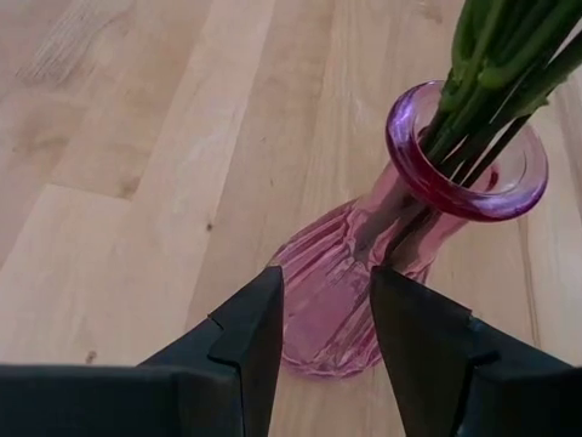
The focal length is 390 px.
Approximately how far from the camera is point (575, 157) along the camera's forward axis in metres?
0.293

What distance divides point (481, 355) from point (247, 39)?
29.0cm

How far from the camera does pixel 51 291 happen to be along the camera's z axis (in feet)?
0.635

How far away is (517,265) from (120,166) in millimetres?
248

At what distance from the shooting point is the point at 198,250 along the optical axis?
21.5 cm

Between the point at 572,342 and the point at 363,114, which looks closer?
the point at 572,342

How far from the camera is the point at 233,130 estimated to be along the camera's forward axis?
10.07 inches

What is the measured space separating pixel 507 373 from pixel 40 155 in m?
0.253

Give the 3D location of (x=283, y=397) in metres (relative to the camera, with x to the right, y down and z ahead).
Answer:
(-0.004, 0.086, 0.188)

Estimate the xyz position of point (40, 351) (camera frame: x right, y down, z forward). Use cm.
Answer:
(-11.7, 6.2, 18.1)

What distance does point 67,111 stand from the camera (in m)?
0.243

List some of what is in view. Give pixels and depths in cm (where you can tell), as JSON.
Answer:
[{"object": "pink vase", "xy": [386, 256]}, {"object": "table", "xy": [84, 182], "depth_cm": 22.3}]

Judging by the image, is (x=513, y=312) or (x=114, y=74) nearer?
(x=513, y=312)

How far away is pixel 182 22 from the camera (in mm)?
295

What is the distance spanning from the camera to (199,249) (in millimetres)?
216

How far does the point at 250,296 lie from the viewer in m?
0.085

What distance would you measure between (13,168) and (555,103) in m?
0.391
